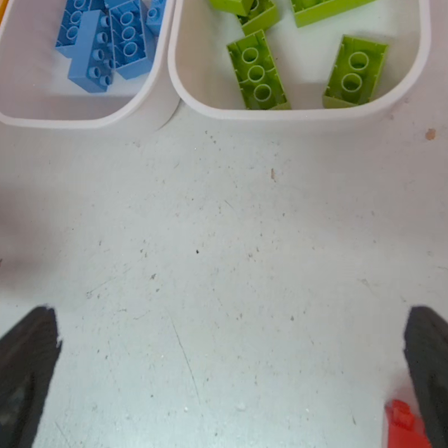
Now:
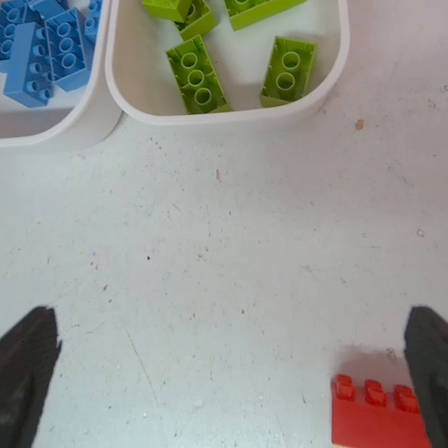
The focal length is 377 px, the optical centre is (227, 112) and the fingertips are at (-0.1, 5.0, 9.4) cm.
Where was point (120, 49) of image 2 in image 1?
[183, 40]
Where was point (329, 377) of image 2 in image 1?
[383, 401]
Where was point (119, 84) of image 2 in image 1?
[180, 74]
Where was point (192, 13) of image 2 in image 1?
[255, 7]
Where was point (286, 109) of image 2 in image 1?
[351, 112]
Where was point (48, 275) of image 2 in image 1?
[99, 257]
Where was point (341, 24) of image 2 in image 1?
[421, 26]
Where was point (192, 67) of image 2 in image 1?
[253, 62]
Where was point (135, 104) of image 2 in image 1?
[195, 95]
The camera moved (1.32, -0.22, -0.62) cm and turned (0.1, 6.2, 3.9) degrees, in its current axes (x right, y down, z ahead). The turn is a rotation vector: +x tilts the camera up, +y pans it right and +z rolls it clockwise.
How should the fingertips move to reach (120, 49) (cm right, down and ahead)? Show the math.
Match in image 1: (183, 40)
Lens distortion: small
With the camera's turn undone = (183, 40) rotated by (-0.1, -6.2, -3.9) degrees = (136, 44)
Disparity in x = 136 - 120 = 16 px
Pixels from centre = 136 - 227 = -91 px
Depth = (focal length · move right - pixels from centre · move ahead) / disparity = (377 · 1.32 - (-91) · (-0.62)) / 16 = (497.64 - 56.42) / 16 = 441.22 / 16 = 27.6 cm
Right of the camera ≈ -7.8 cm
Down from the camera ≈ -4.3 cm
From the fingertips = (right, down, depth) - fingertips = (-7.8, -4.3, 27.6) - (-0.1, 5.0, 9.4) = (-7.7, -9.3, 18.2) cm
Would closing now pinch that exact spot? no
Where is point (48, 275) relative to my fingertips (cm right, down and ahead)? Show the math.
Match in image 1: (99, 257)
Lens distortion: small, but non-square pixels can throw off triangulation
Depth ≈ 29.0 cm
Right of the camera ≈ -13.7 cm
Down from the camera ≈ 11.7 cm
From the fingertips = (right, down, depth) - fingertips = (-13.7, 11.7, 29.0) - (-0.1, 5.0, 9.4) = (-13.6, 6.7, 19.6) cm
Would closing now pinch that exact spot? no
